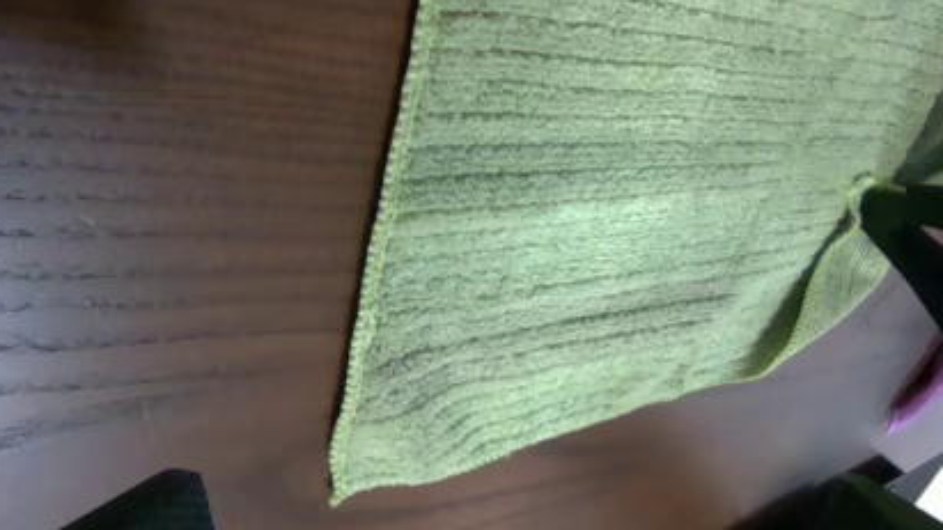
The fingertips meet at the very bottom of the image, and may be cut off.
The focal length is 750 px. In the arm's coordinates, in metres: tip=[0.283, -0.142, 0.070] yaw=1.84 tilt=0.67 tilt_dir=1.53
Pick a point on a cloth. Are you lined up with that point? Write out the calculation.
Cloth: pixel (735, 14)
Spot straight below the gripper: (250, 207)
Gap right in the image ≈ 0.140 m
Gap up in the image ≈ 0.013 m
Image right, in the arm's axes = (cos(yaw), sin(yaw)) = (cos(1.84), sin(1.84)) = (-0.266, 0.964)
Image up, in the arm's axes = (-sin(yaw), cos(yaw)) = (-0.964, -0.266)
Move = gap right × image right + gap up × image up = 0.140 × (-0.266, 0.964) + 0.013 × (-0.964, -0.266) = (-0.050, 0.132) m
New position = tip + move = (0.283, -0.142) + (-0.050, 0.132) = (0.233, -0.010) m
Distance to move = √((-0.050)² + 0.132²) = 0.141 m
Lined up (within 0.02 m)? 0.141 ≥ 0.02, so no
